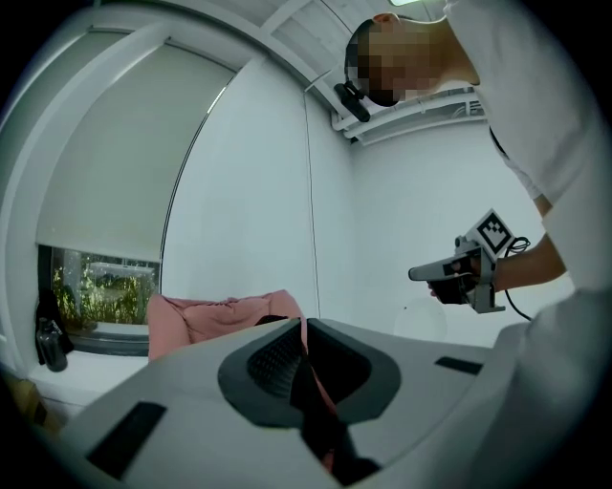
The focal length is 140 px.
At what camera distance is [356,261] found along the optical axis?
1469 mm

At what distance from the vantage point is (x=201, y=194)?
49.8cm

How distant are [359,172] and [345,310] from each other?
1557 millimetres

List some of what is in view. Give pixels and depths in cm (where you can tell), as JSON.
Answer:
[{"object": "backpack", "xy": [273, 321]}, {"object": "chair", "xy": [206, 321], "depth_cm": 41.5}]

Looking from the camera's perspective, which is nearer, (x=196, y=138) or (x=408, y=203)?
(x=196, y=138)

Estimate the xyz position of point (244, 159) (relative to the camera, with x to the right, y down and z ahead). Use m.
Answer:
(-0.304, -0.446, 0.642)

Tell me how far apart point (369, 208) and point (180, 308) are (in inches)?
65.40

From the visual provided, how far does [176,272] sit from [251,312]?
33.7 centimetres

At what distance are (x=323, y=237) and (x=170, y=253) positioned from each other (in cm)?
92.2

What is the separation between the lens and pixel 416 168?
3.682 ft

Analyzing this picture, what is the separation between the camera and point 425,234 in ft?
3.455

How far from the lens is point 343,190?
1370mm

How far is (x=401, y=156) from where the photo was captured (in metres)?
1.227

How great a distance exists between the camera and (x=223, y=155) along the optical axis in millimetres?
562

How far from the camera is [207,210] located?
0.522 m

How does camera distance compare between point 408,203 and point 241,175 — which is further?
point 408,203

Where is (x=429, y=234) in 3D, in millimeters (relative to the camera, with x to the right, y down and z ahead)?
(1100, -101, 1025)

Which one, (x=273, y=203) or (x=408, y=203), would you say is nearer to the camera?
(x=273, y=203)
